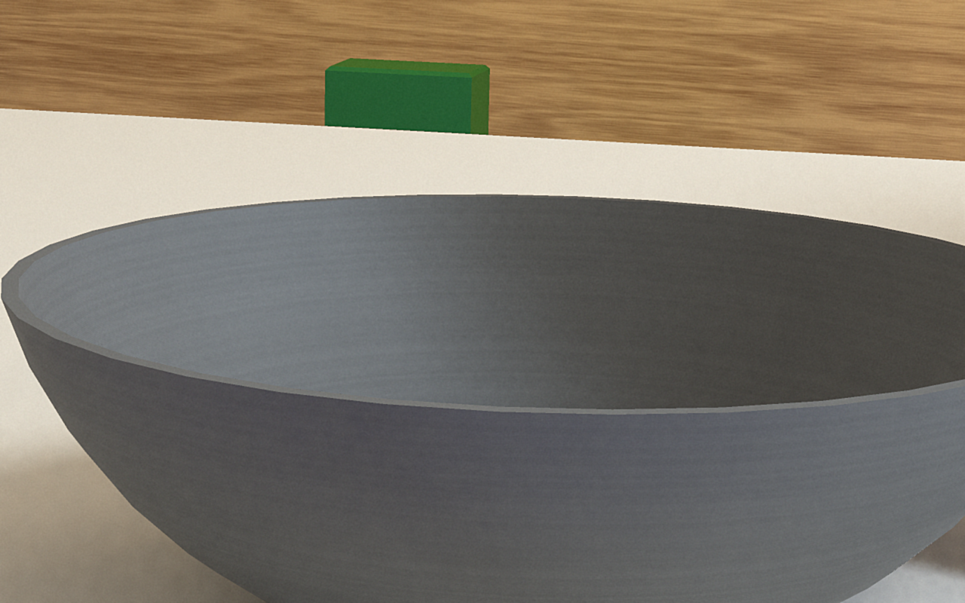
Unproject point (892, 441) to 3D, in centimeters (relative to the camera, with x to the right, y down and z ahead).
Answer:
(6.2, 2.1, 40.2)

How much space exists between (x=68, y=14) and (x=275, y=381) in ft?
9.13

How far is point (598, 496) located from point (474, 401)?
0.16m

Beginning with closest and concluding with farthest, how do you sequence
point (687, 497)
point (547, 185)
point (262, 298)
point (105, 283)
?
point (687, 497)
point (105, 283)
point (262, 298)
point (547, 185)

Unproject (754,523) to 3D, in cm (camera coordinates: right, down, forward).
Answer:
(4.1, 3.3, 40.1)

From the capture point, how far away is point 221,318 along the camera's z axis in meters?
0.54

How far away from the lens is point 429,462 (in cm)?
39.0

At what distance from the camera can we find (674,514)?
1.298 ft

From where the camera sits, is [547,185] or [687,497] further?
[547,185]

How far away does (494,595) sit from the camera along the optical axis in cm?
40.9

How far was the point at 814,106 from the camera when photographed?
9.542ft

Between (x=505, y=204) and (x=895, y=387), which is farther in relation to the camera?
(x=505, y=204)

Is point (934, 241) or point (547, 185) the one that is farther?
point (547, 185)

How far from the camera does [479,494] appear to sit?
0.39m

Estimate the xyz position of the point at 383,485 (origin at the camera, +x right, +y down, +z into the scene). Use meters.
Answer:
(-0.015, 0.027, 0.394)

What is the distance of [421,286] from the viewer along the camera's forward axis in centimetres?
56.1

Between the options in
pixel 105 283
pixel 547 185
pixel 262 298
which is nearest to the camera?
pixel 105 283

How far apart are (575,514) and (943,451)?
6.1 cm

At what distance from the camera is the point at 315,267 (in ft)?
1.81

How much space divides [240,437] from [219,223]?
146mm

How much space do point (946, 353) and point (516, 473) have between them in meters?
0.15

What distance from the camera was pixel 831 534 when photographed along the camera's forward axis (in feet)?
1.35

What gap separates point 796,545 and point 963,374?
0.11 meters
